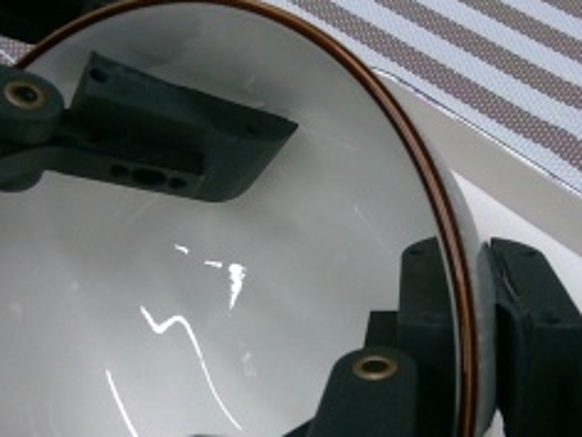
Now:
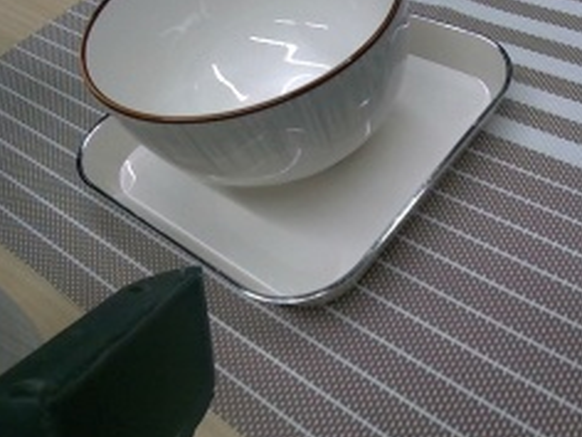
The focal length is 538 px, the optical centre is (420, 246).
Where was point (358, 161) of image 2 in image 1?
hidden
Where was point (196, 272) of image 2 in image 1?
on the gripper
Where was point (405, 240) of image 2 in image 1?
out of view
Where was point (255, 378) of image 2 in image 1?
out of view
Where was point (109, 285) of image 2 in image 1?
out of view
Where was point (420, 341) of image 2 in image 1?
out of view
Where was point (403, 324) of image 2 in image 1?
out of view
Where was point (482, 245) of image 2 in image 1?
out of view
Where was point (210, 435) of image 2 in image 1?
out of view
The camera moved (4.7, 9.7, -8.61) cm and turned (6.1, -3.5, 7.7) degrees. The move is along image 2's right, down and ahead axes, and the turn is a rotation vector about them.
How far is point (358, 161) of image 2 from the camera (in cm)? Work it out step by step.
Same point in image 1: hidden, so can't triangulate
Depth by eye ≈ 22.9 cm
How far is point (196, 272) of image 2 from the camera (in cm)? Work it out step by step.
Same point in image 1: it moves with the camera, so can't triangulate
Depth by eye ≈ 8.1 cm
